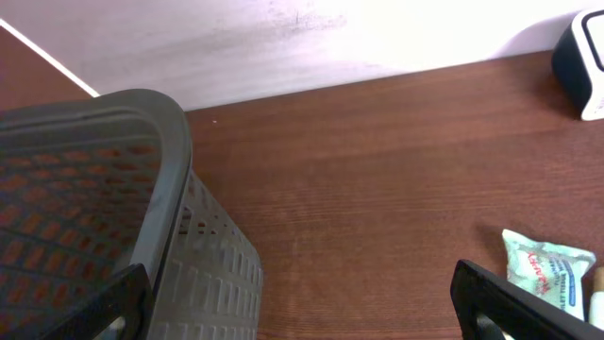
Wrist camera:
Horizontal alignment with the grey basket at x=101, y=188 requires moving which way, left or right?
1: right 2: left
2
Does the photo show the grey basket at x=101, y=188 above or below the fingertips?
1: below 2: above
2
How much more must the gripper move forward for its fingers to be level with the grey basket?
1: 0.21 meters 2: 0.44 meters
1
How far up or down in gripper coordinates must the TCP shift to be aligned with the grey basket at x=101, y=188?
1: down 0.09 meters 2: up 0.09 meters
1
